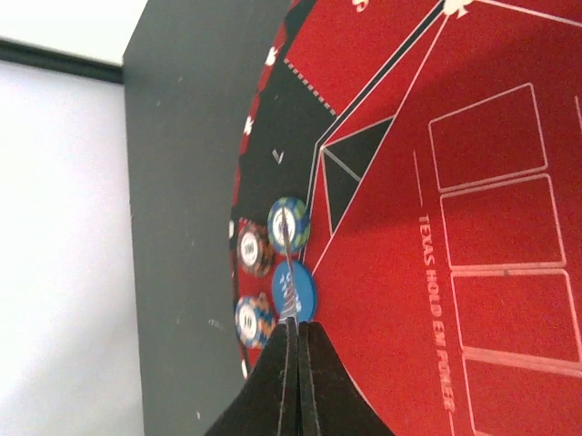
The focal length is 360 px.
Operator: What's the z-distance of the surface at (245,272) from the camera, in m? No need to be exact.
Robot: 0.32 m from the camera.
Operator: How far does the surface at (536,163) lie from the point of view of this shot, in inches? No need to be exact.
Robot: Its depth is about 5 in.
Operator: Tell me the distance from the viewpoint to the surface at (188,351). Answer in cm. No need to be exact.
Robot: 43 cm or so.
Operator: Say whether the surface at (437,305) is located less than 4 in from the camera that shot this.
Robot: No
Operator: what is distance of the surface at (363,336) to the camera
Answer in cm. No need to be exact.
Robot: About 21 cm.
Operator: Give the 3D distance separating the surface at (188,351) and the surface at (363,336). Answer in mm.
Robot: roughly 292 mm
